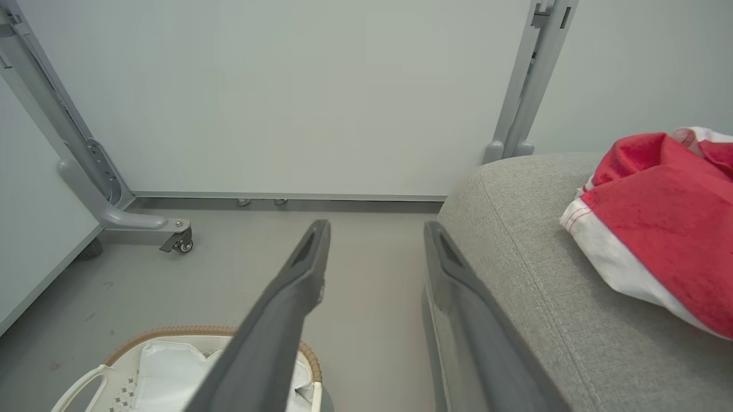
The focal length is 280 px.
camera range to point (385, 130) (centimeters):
63.7
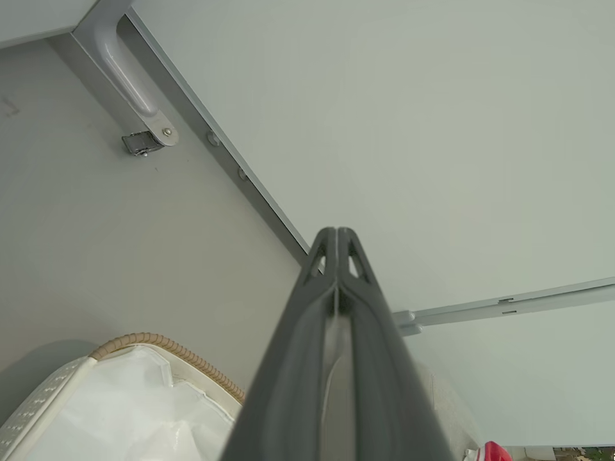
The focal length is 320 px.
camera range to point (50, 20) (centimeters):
38.9
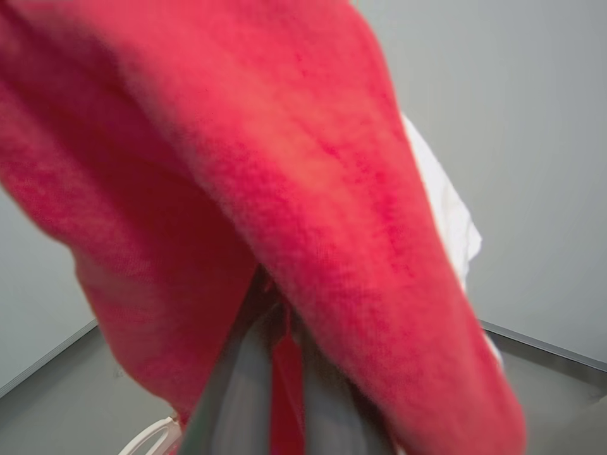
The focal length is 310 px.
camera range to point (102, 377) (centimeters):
57.1
